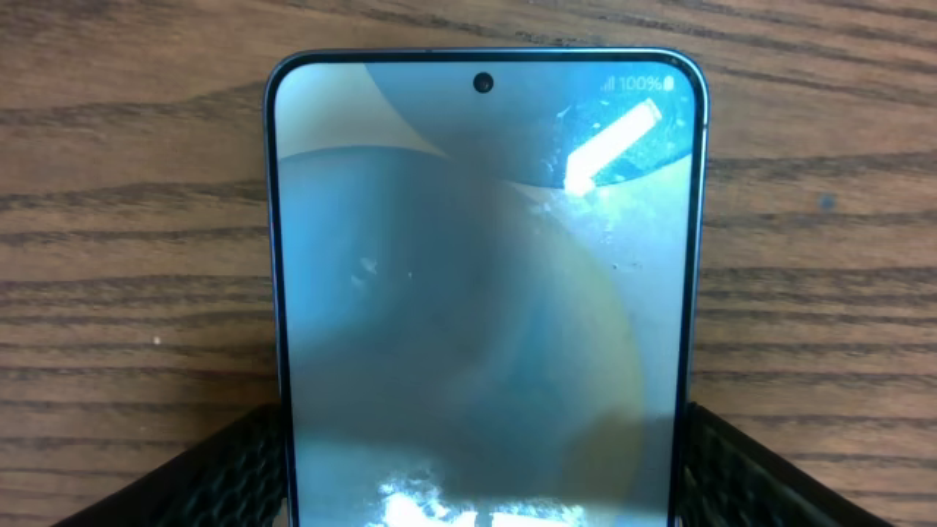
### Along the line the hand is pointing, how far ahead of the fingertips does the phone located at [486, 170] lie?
0.4 in

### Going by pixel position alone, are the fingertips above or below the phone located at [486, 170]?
below

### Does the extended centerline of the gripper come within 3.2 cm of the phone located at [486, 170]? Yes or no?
no

